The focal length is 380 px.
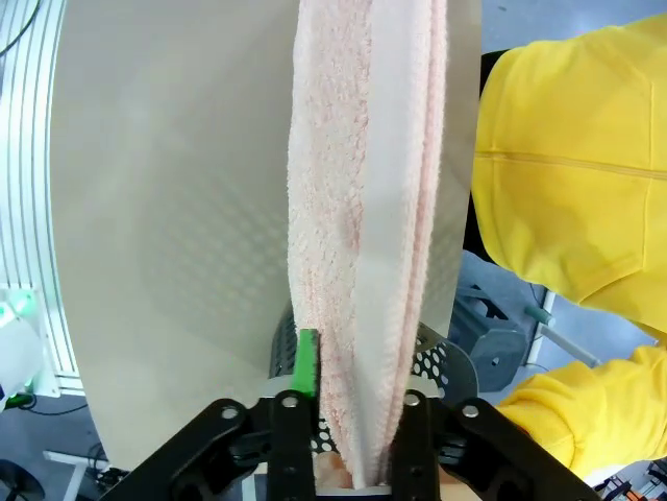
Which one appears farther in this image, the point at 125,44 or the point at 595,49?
the point at 125,44

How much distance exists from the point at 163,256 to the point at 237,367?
19.4 centimetres

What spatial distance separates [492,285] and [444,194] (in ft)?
4.26

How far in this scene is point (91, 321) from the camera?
459 millimetres

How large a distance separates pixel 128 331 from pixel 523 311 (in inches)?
71.14

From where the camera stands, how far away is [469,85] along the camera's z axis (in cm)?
48.5

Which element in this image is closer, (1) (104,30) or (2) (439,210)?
(1) (104,30)

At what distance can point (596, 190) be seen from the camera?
334 mm

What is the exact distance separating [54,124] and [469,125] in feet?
1.89

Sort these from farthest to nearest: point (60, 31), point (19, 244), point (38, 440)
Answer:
point (38, 440), point (19, 244), point (60, 31)

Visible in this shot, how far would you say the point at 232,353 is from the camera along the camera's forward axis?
51.9 cm

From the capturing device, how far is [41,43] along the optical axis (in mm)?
433

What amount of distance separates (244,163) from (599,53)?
452 mm

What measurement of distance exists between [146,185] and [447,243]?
1.401 ft

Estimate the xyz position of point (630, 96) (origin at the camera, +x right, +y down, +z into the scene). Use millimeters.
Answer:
(302, -164, 274)

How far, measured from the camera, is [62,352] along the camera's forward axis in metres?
0.59

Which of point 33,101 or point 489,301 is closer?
point 33,101

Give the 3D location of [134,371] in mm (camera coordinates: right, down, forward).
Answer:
(-298, 169, 493)

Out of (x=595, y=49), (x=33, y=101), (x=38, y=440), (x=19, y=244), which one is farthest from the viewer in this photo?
(x=38, y=440)

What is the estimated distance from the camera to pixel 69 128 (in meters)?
0.38

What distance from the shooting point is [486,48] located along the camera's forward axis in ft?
4.35

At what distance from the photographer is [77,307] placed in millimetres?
449

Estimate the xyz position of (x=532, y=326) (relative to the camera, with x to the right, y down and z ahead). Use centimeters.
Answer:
(105.3, 36.6, 180.6)
